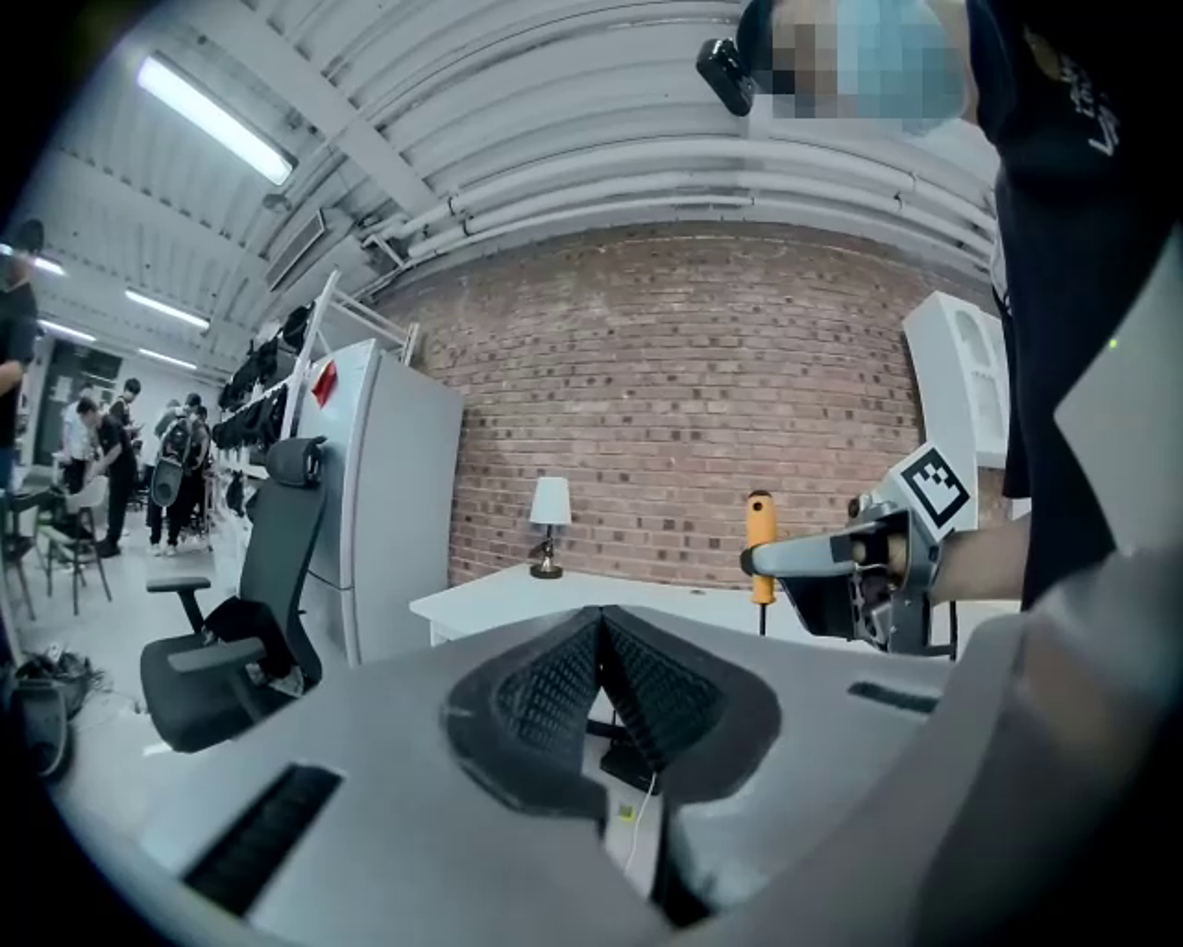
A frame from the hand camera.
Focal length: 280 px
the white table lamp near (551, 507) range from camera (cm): 104.0
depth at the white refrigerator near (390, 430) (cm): 89.8
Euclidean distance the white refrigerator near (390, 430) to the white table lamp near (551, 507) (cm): 67.4
